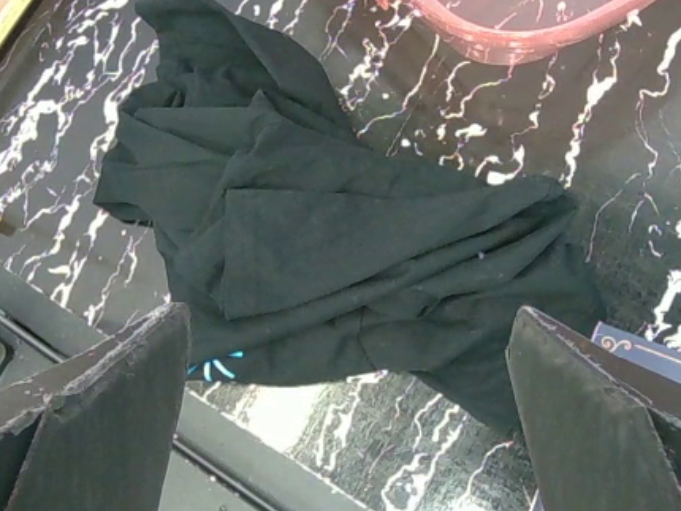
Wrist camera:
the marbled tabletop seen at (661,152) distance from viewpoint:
0.449 meters
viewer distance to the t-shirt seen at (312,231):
0.427 meters
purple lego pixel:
no purple lego in this image
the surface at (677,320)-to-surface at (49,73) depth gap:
0.217 meters
